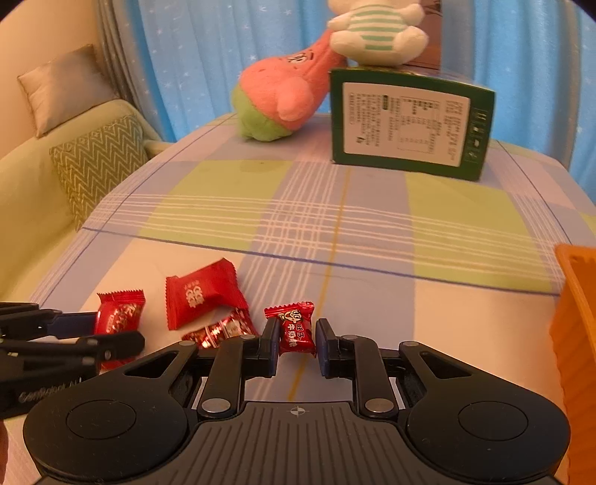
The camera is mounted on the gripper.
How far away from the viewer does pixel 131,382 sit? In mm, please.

Roughly 59 mm from the viewpoint.

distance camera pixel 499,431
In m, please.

Roughly 0.040 m.

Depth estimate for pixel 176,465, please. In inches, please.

Somewhere near 1.4 in.

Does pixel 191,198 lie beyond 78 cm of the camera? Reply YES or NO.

NO

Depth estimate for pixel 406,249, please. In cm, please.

That's 23.2 cm.

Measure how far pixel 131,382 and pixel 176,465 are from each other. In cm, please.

About 3.2 cm apart.

